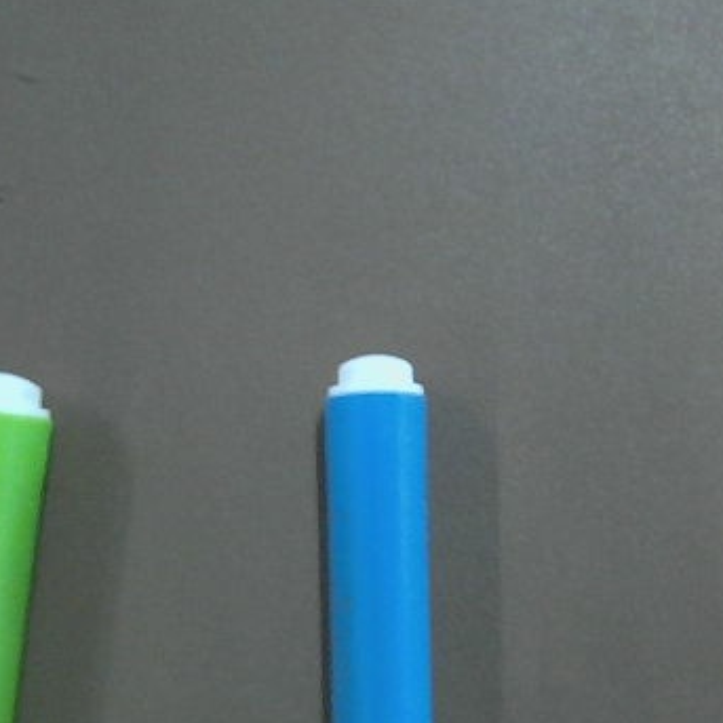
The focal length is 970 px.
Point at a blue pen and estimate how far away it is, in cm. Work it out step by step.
Position in the image: (380, 673)
Endpoints: (326, 662), (430, 660)
Apparent size = sqrt((430 - 326)^2 + (662 - 660)^2) = 104 px
Real size: about 1.6 cm
Distance = focal length * real size / apparent size = 970 * 1.6 / 104 = 14.9 cm
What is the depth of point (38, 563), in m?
0.162
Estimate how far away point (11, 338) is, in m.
0.164
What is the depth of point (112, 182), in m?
0.165
